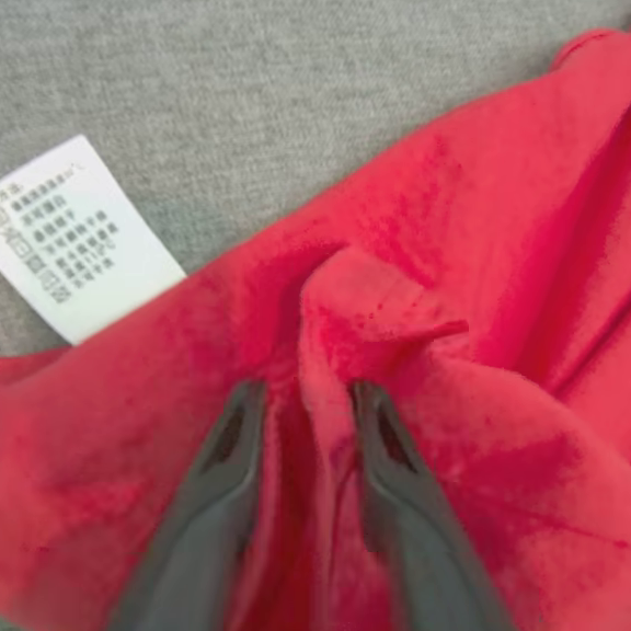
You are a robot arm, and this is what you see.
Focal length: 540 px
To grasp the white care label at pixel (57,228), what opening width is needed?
About 2.7cm.
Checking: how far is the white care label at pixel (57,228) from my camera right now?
Roughly 9.9cm from the viewpoint.
